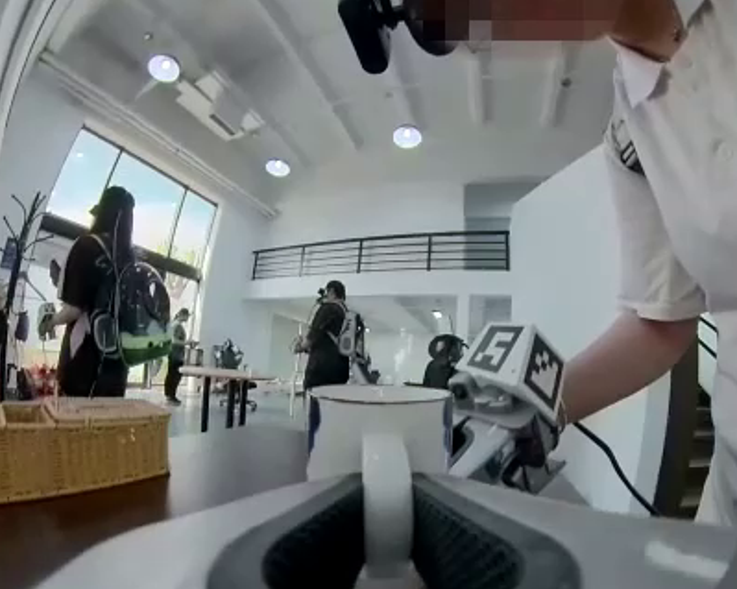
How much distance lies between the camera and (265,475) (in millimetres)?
364

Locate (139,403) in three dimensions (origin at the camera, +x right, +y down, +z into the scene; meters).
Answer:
(-0.406, 0.177, 0.389)

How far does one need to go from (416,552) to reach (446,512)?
1.15 inches

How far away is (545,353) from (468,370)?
0.244 ft

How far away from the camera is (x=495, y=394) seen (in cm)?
22.0

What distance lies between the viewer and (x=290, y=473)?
0.38m

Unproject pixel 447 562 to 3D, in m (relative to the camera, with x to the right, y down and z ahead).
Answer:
(0.023, 0.077, 0.057)

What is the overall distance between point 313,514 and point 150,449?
43.9 cm

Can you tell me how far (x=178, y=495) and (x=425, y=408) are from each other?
0.39 meters

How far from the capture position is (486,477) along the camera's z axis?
182 millimetres

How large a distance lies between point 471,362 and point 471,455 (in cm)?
9.1

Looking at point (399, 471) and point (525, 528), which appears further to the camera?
point (399, 471)

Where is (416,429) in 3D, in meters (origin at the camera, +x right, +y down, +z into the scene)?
(0.020, 0.055, 0.104)

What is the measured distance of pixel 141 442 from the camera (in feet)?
1.02

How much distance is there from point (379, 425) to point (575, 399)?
29.9cm

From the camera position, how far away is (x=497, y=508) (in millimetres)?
58

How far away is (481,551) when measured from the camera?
0.154ft

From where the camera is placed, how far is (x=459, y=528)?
57 mm

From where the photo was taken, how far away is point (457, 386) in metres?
0.25
